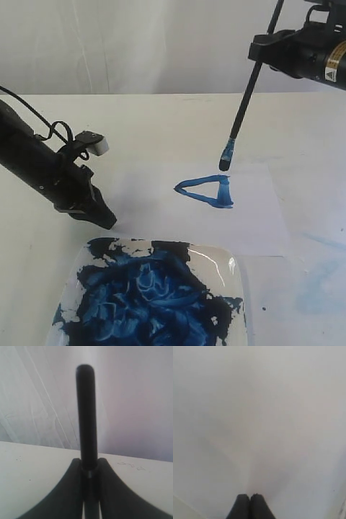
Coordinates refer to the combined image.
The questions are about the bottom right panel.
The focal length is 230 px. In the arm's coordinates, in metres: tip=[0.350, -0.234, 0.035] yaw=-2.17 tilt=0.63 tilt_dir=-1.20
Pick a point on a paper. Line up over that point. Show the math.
Paper: pixel (252, 422)
Where the gripper would land: (240, 509)
Offset right in the picture ≈ 0.007 m
Offset up in the picture ≈ 0.051 m
Picture right, in the arm's axes = (cos(yaw), sin(yaw)) = (cos(-2.17), sin(-2.17)) = (-0.564, -0.826)
Picture up, in the arm's axes = (-sin(yaw), cos(yaw)) = (0.826, -0.564)
Move = offset right × picture right + offset up × picture up = 0.007 × (-0.564, -0.826) + 0.051 × (0.826, -0.564) = (0.038, -0.035) m
New position = tip + move = (0.350, -0.234) + (0.038, -0.035) = (0.388, -0.269) m
Length of the move = √(0.038² + (-0.035)²) = 0.052 m
Lined up to begin with (within 0.02 m)? 0.052 ≥ 0.02, so no
